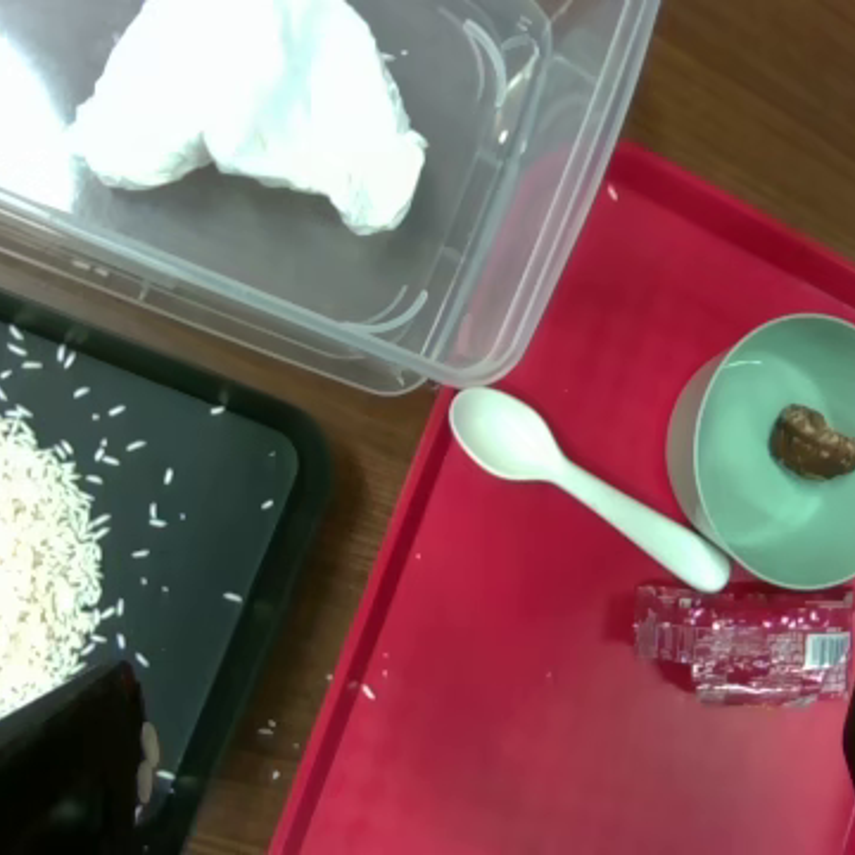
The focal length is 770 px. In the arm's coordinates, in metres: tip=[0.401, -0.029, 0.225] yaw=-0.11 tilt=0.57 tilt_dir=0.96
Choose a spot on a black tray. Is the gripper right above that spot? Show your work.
Black tray: pixel (245, 454)
Going straight down, the gripper lands at: (331, 527)
Error right in the image ≈ -0.034 m
Error up in the image ≈ 0.029 m
Image right, in the arm's axes = (cos(yaw), sin(yaw)) = (cos(-0.11), sin(-0.11)) = (0.994, -0.110)
Image up, in the arm's axes = (-sin(yaw), cos(yaw)) = (0.110, 0.994)
Move = error right × image right + error up × image up = -0.034 × (0.994, -0.110) + 0.029 × (0.110, 0.994) = (-0.031, 0.033) m
New position = tip + move = (0.401, -0.029) + (-0.031, 0.033) = (0.370, 0.004) m
Length of the move = √((-0.031)² + 0.033²) = 0.045 m
Lined up (within 0.02 m)? 0.045 ≥ 0.02, so no
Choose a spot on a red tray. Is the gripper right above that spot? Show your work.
Red tray: pixel (526, 746)
Going straight down, the gripper lands at: (331, 527)
Error right in the image ≈ 0.086 m
Error up in the image ≈ -0.099 m
Image right, in the arm's axes = (cos(yaw), sin(yaw)) = (cos(-0.11), sin(-0.11)) = (0.994, -0.110)
Image up, in the arm's axes = (-sin(yaw), cos(yaw)) = (0.110, 0.994)
Move = error right × image right + error up × image up = 0.086 × (0.994, -0.110) + (-0.099) × (0.110, 0.994) = (0.075, -0.108) m
New position = tip + move = (0.401, -0.029) + (0.075, -0.108) = (0.476, -0.137) m
Length of the move = √(0.075² + (-0.108)²) = 0.131 m
Lined up (within 0.02 m)? 0.131 ≥ 0.02, so no
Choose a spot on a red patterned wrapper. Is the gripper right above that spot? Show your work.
Red patterned wrapper: pixel (756, 640)
Going straight down, the gripper lands at: (331, 527)
Error right in the image ≈ 0.194 m
Error up in the image ≈ -0.054 m
Image right, in the arm's axes = (cos(yaw), sin(yaw)) = (cos(-0.11), sin(-0.11)) = (0.994, -0.110)
Image up, in the arm's axes = (-sin(yaw), cos(yaw)) = (0.110, 0.994)
Move = error right × image right + error up × image up = 0.194 × (0.994, -0.110) + (-0.054) × (0.110, 0.994) = (0.187, -0.075) m
New position = tip + move = (0.401, -0.029) + (0.187, -0.075) = (0.588, -0.104) m
Length of the move = √(0.187² + (-0.075)²) = 0.201 m
Lined up (within 0.02 m)? 0.201 ≥ 0.02, so no
